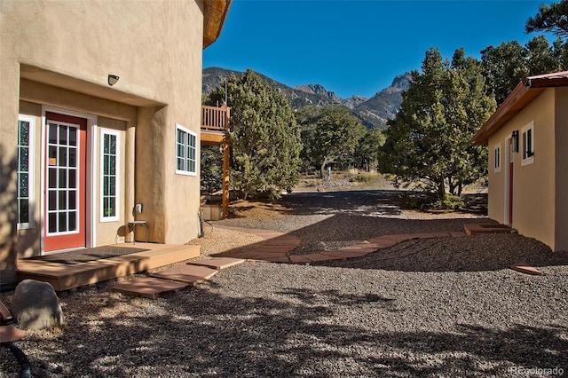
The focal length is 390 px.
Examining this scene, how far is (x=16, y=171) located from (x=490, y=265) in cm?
697

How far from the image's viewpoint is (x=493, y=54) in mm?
23109

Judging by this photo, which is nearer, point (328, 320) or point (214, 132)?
point (328, 320)

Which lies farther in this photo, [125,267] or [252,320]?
[125,267]

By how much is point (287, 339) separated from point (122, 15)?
18.5 ft

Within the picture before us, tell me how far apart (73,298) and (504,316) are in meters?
4.77

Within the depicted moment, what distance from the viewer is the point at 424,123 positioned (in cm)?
1636

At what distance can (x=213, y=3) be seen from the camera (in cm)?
961

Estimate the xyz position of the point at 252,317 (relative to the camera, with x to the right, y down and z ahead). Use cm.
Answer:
(-33, 135, 413)

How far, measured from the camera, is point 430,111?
56.0 ft

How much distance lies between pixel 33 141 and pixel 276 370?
4.99m

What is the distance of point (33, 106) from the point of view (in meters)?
5.72

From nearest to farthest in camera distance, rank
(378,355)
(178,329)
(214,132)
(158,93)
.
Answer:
(378,355) → (178,329) → (158,93) → (214,132)

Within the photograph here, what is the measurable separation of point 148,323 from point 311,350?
1723 mm

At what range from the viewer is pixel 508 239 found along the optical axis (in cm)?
840

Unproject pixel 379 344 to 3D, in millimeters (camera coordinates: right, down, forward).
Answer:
(819, 1338, 3381)

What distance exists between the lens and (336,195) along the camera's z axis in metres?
22.9

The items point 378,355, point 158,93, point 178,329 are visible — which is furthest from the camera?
point 158,93

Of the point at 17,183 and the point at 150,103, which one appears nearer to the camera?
the point at 17,183

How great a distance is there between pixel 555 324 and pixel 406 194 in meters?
15.6

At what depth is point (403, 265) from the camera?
6.89 metres

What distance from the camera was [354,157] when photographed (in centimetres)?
4419

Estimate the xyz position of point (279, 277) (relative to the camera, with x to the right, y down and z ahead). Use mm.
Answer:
(-73, 1316, 5867)
